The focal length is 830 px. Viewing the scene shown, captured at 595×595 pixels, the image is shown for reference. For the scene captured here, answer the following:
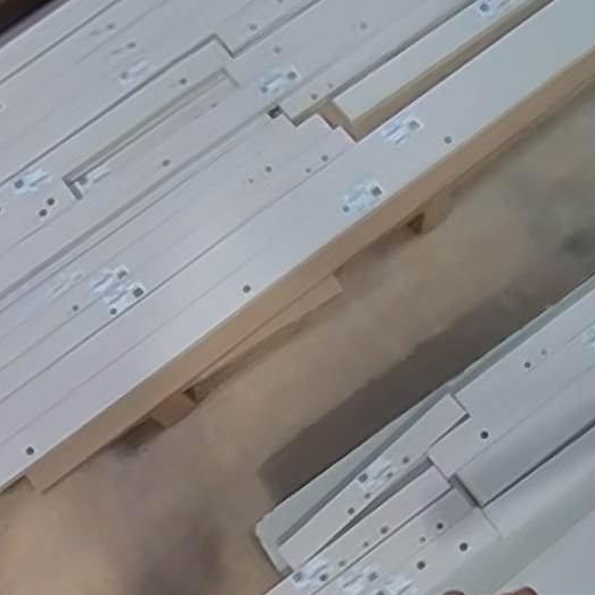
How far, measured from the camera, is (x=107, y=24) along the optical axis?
54.91 inches

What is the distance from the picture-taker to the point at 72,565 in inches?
53.29

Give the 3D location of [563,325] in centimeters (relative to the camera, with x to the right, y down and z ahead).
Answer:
(40.6, 4.3, 123.9)

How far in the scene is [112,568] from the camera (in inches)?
53.00

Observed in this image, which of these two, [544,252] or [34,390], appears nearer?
[34,390]

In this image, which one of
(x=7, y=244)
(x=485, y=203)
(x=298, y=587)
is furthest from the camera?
(x=485, y=203)

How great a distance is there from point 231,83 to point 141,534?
742mm

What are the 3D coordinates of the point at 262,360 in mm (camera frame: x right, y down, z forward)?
(-59, 110, 1432)

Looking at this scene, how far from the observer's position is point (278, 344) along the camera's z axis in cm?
143.5

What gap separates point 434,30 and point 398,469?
68.6 cm

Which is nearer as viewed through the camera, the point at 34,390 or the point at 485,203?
the point at 34,390

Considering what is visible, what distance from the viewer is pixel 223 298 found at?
1.234 meters

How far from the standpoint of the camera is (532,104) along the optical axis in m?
1.287

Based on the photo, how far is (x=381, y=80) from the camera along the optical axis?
1.300 metres

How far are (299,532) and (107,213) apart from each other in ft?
1.864

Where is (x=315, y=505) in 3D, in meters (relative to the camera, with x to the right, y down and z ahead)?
(0.027, 0.308, 1.212)

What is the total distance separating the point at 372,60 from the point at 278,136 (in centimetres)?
19.0

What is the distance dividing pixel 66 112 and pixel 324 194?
17.23 inches

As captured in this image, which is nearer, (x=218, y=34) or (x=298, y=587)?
(x=298, y=587)

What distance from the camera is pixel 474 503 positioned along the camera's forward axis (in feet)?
3.848

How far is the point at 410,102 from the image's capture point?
1.286 meters

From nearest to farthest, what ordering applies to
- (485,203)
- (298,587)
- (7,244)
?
1. (298,587)
2. (7,244)
3. (485,203)

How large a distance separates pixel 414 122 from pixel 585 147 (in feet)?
1.261
